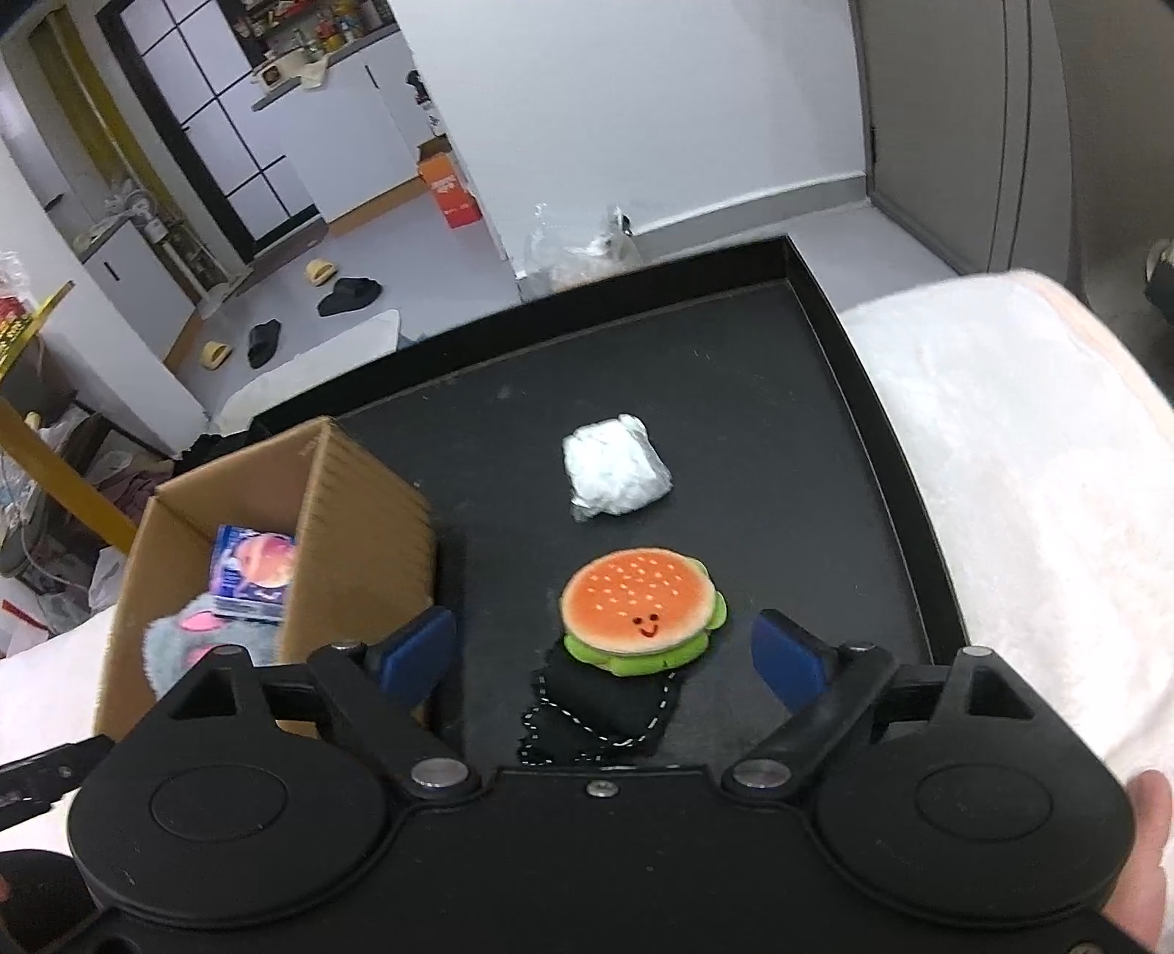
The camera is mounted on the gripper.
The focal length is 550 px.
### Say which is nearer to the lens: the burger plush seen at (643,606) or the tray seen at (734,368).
burger plush

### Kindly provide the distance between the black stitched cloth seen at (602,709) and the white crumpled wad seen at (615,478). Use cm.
10.1

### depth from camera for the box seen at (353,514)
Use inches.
8.1

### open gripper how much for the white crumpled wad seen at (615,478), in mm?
41

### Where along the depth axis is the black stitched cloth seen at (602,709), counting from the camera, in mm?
200

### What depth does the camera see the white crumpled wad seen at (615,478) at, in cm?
24.5

